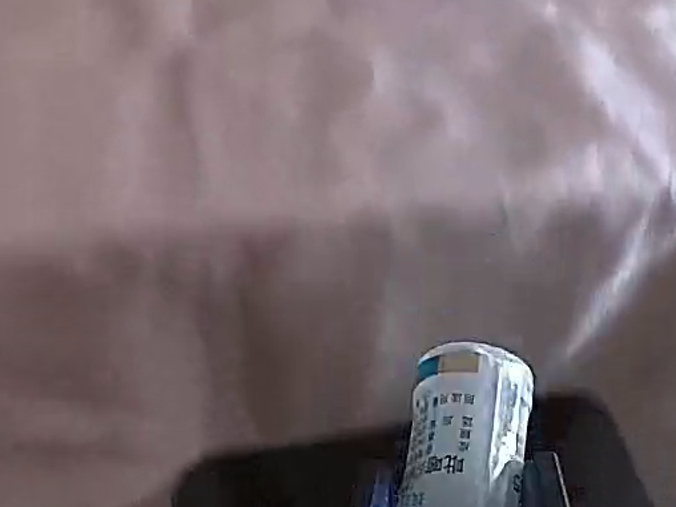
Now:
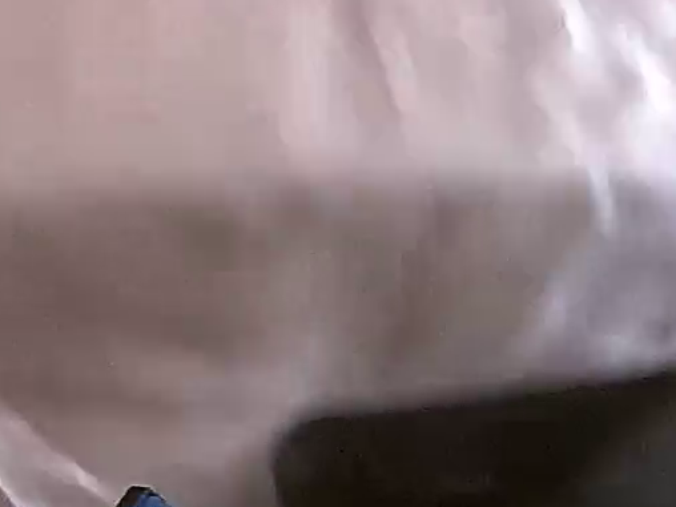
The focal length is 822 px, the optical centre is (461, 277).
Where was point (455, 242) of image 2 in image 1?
[274, 285]
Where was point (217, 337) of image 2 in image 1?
[86, 383]
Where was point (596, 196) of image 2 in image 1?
[396, 230]
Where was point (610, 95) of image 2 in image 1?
[408, 134]
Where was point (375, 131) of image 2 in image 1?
[184, 187]
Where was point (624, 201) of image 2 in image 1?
[426, 233]
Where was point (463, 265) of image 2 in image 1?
[291, 302]
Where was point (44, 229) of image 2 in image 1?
out of view
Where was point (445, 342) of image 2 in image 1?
[304, 378]
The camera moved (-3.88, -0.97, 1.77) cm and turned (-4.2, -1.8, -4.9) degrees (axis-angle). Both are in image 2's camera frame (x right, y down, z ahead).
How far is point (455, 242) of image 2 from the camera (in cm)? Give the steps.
Same point in image 1: (274, 285)
Lens distortion: small
With the camera's turn undone = (274, 285) rotated by (4.2, 1.8, 4.9) degrees = (303, 210)
Parallax in x = 303 - 455 = -152 px
Pixels from centre = 303 - 461 = -158 px
Depth = (focal length * move right - pixels from centre * move ahead) / parallax = (822 * (-3.88) - (-158) * 1.77) / (-152) = (-3189.36 - (-279.66)) / (-152) = -2909.7 / (-152) = 19.1 cm
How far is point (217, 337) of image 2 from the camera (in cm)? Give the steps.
Same point in image 1: (86, 383)
Lens distortion: too large to triangulate
Depth ~ 19.7 cm
